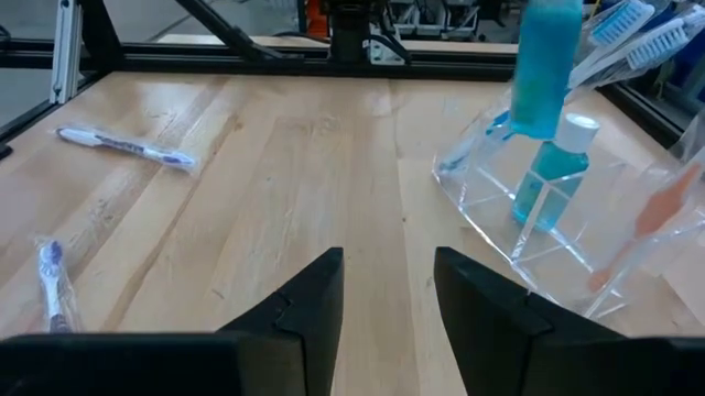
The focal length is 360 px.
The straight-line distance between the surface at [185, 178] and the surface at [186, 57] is 29.0 cm.
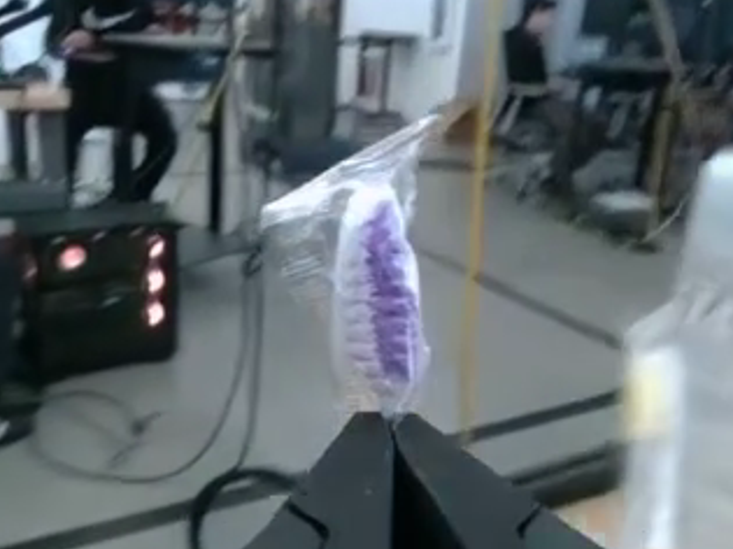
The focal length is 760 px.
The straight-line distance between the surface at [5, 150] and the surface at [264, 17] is 124.9 cm.
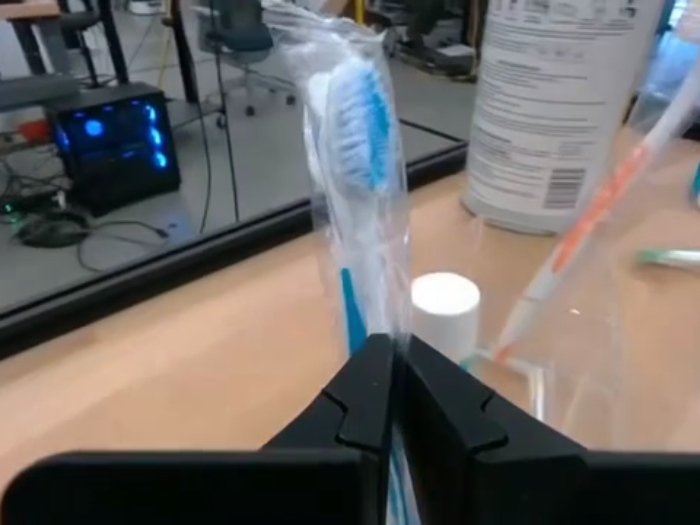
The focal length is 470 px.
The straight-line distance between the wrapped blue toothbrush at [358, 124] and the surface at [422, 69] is 487.5 cm.
